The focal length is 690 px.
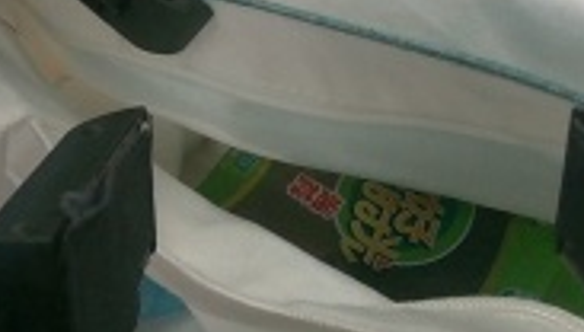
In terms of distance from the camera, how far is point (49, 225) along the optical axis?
71mm

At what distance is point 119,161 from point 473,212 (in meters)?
0.17

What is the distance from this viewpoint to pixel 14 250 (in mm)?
68

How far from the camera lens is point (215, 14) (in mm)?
183

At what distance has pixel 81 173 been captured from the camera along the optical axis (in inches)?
3.20

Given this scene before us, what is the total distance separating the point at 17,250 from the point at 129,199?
0.066ft

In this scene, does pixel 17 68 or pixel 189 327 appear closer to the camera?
pixel 17 68

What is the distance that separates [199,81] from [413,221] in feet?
0.30

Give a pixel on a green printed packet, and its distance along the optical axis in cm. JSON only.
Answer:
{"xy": [359, 218], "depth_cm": 24.6}

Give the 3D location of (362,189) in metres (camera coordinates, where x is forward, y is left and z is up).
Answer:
(0.252, -0.026, -0.008)

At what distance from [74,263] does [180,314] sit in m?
0.18

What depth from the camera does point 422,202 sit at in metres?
0.24

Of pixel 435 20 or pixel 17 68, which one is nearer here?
pixel 17 68

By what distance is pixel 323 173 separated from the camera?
0.26m

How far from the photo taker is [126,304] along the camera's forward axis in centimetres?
8.4

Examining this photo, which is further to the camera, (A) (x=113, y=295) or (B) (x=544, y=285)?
(B) (x=544, y=285)

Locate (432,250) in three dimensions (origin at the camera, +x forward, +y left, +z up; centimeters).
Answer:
(23.3, -4.7, -2.8)

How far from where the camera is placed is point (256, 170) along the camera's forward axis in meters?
0.26
